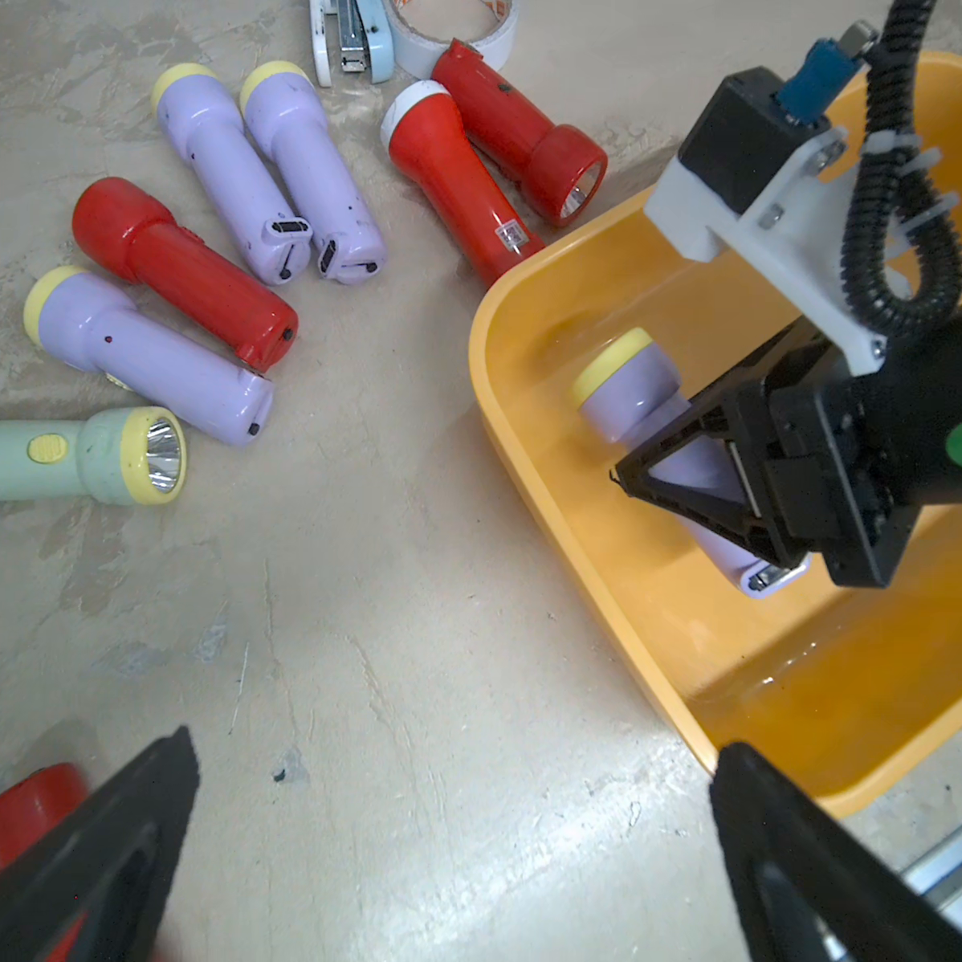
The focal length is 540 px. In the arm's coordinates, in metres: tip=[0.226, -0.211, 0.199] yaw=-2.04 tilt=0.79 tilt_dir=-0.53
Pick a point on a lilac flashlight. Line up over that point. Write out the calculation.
Lilac flashlight: pixel (621, 391)
Spot straight below the gripper: (440, 698)
Error right in the picture ≈ 0.081 m
Error up in the picture ≈ 0.127 m
Picture right, in the arm's axes = (cos(yaw), sin(yaw)) = (cos(-2.04), sin(-2.04)) = (-0.452, -0.892)
Picture up, in the arm's axes = (-sin(yaw), cos(yaw)) = (0.892, -0.452)
Move = error right × picture right + error up × picture up = 0.081 × (-0.452, -0.892) + 0.127 × (0.892, -0.452) = (0.077, -0.130) m
New position = tip + move = (0.226, -0.211) + (0.077, -0.130) = (0.303, -0.341) m
Distance to move = √(0.077² + (-0.130)²) = 0.151 m
Lined up to begin with (within 0.02 m)? 0.151 ≥ 0.02, so no
